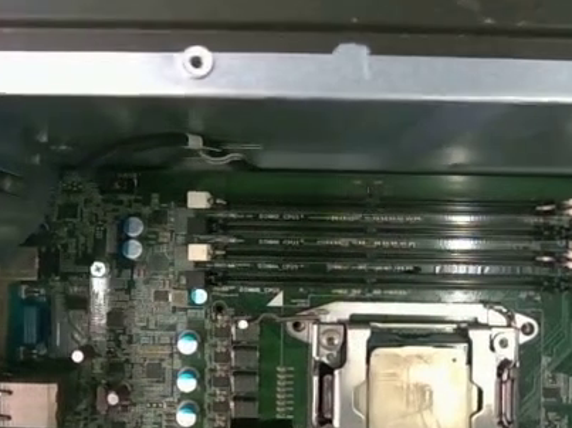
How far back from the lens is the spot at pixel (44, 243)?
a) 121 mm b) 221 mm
b

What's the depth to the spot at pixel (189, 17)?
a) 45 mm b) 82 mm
b

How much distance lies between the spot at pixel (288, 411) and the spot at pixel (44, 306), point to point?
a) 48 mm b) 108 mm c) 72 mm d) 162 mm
b

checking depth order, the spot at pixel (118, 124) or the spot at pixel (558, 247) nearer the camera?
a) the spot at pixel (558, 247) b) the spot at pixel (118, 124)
b

